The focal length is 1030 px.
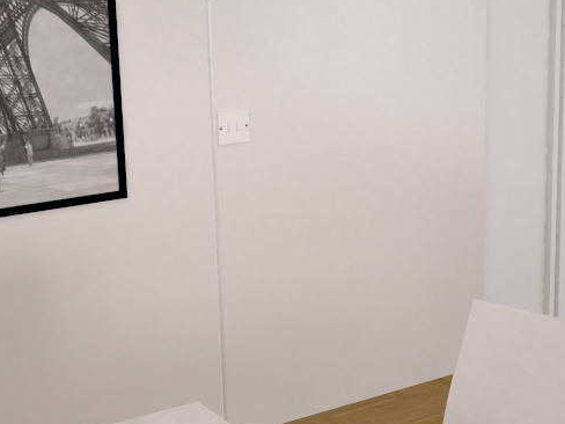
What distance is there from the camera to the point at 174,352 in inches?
129

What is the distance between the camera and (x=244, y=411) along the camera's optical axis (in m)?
3.48

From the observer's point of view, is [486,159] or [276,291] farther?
[486,159]

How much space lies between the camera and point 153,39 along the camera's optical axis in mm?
3055

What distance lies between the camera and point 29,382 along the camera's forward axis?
3.03 m

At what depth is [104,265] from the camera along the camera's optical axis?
3.09 metres

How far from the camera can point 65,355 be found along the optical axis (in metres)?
3.07

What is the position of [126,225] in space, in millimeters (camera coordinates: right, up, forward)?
(-476, -41, 3114)

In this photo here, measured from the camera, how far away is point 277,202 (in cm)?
341

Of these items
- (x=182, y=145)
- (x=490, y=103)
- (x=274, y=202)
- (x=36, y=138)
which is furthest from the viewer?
(x=490, y=103)

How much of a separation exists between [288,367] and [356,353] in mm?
287

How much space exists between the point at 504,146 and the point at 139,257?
1.71m

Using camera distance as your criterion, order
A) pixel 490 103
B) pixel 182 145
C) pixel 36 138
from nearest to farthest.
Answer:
pixel 36 138 < pixel 182 145 < pixel 490 103

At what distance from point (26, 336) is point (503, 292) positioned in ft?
6.93

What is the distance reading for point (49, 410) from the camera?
10.1 ft

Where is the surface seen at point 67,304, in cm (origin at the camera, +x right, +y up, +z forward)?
(-64, -28, 305)

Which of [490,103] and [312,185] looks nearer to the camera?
[312,185]

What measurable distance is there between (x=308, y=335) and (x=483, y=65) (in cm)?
118

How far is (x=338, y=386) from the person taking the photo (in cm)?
369

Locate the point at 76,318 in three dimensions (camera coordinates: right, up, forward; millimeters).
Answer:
(-622, -321, 3075)

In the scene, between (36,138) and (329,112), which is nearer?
(36,138)

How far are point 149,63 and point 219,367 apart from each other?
1035 mm

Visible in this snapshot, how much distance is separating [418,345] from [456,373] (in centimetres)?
198
